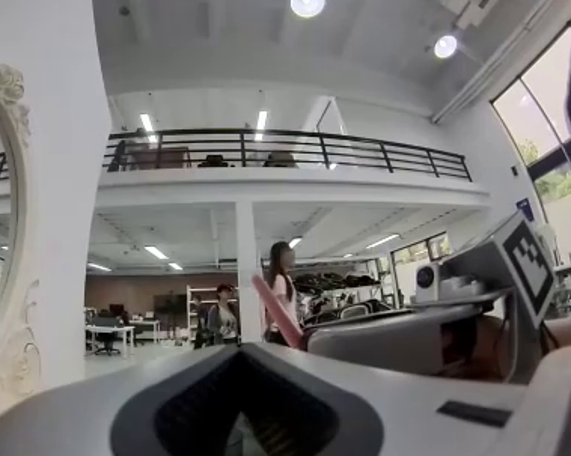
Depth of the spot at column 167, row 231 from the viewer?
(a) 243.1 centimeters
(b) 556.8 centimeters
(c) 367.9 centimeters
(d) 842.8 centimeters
c
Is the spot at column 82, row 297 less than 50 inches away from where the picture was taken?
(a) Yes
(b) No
a
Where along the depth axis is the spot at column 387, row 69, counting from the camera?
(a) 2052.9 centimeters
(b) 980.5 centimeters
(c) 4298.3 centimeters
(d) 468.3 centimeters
d
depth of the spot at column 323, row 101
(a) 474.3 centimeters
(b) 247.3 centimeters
a
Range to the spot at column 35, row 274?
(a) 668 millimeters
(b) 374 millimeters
b
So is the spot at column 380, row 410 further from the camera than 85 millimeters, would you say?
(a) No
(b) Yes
a
